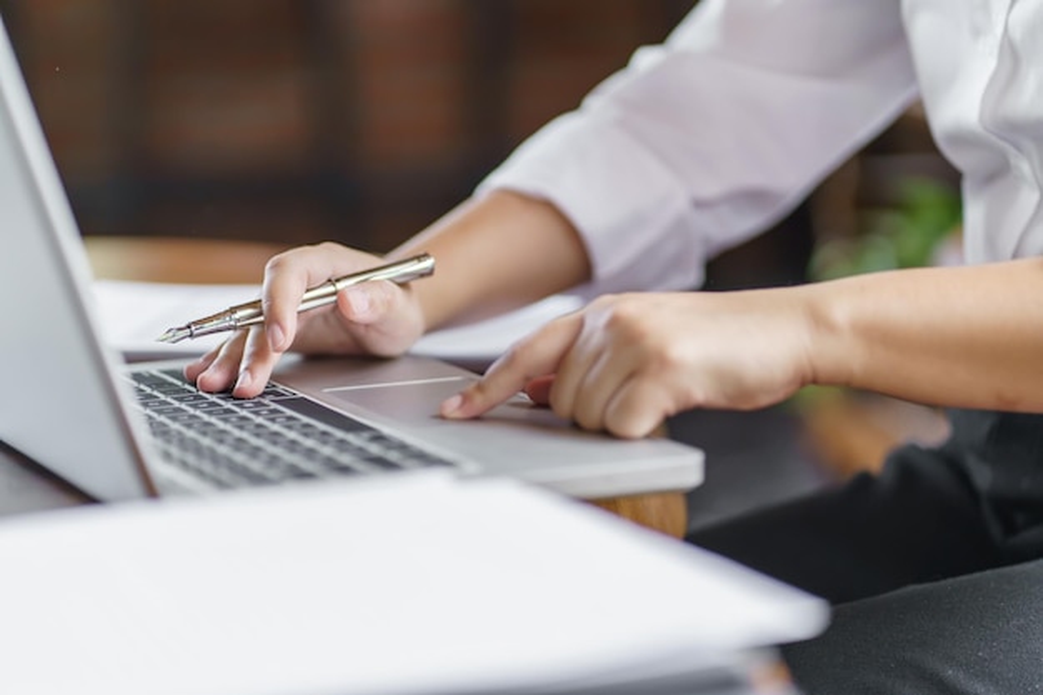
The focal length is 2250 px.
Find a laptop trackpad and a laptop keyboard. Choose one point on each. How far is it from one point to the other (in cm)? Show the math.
Laptop trackpad: pixel (432, 399), depth ≈ 96.1 cm
Laptop keyboard: pixel (265, 437), depth ≈ 86.2 cm
Difference across the image ≈ 6.1 cm
Depth difference = 96.1 − 86.2 = 9.9 cm
Straight-line distance = √(difference across the image² + depth difference²) = √(6.1² + 9.9²) = 11.6 cm
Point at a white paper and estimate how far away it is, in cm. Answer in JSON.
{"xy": [200, 300], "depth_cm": 126.6}
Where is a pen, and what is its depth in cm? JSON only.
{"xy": [307, 300], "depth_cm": 102.2}
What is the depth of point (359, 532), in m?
0.72
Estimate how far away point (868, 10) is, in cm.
130.5
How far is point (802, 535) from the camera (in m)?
1.20
